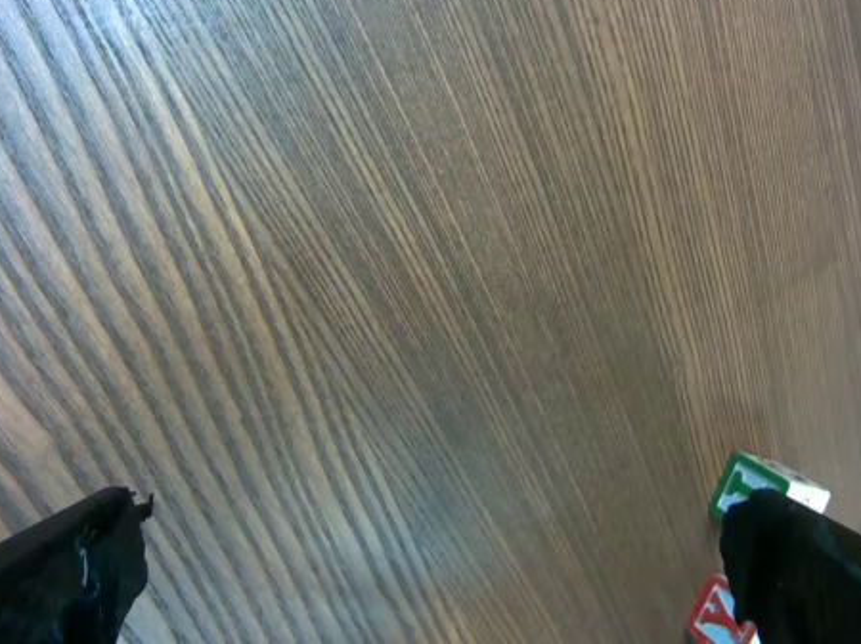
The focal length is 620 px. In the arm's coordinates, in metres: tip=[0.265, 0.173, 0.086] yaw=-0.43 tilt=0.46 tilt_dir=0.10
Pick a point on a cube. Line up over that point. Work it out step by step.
Cube: pixel (754, 472)
Spot straight below the gripper: (310, 342)
Gap right in the image ≈ 0.186 m
Gap up in the image ≈ -0.077 m
Image right, in the arm's axes = (cos(yaw), sin(yaw)) = (cos(-0.43), sin(-0.43)) = (0.909, -0.417)
Image up, in the arm's axes = (-sin(yaw), cos(yaw)) = (0.417, 0.909)
Move = gap right × image right + gap up × image up = 0.186 × (0.909, -0.417) + (-0.077) × (0.417, 0.909) = (0.137, -0.148) m
Goal = tip + move = (0.265, 0.173) + (0.137, -0.148) = (0.402, 0.025) m
Distance to move = √(0.137² + (-0.148)²) = 0.202 m
Lined up to begin with (within 0.02 m)? 0.202 ≥ 0.02, so no
